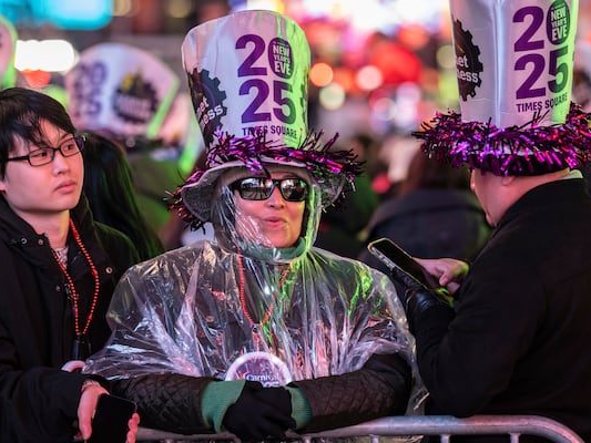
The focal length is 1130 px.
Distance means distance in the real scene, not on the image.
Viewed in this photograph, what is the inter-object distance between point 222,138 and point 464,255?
9.67 feet

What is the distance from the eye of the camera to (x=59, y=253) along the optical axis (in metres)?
3.83

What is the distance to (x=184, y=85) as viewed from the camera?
12067 millimetres

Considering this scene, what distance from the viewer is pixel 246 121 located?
151 inches

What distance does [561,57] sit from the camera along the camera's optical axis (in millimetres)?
3599

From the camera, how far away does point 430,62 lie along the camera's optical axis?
4509cm

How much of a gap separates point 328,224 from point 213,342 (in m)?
3.39

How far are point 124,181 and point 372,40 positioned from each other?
2685cm

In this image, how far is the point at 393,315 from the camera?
3.79m

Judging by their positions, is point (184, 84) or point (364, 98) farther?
point (364, 98)

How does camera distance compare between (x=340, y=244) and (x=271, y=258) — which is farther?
(x=340, y=244)

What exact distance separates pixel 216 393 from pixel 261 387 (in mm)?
135

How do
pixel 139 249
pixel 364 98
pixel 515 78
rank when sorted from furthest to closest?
1. pixel 364 98
2. pixel 139 249
3. pixel 515 78

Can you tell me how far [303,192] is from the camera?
12.5 feet

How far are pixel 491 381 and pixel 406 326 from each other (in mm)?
553

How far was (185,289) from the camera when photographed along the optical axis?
3.70m

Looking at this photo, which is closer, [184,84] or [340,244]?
[340,244]

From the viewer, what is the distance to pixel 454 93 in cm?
3862

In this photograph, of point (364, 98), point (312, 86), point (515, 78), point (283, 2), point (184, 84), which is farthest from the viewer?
point (364, 98)

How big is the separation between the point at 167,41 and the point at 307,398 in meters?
9.10

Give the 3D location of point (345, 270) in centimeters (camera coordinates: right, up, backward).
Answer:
(17, -17, -382)

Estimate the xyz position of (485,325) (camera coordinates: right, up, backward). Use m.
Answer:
(0.55, -0.30, -3.30)

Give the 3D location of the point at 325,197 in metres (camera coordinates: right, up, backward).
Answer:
(0.11, 0.08, -4.02)
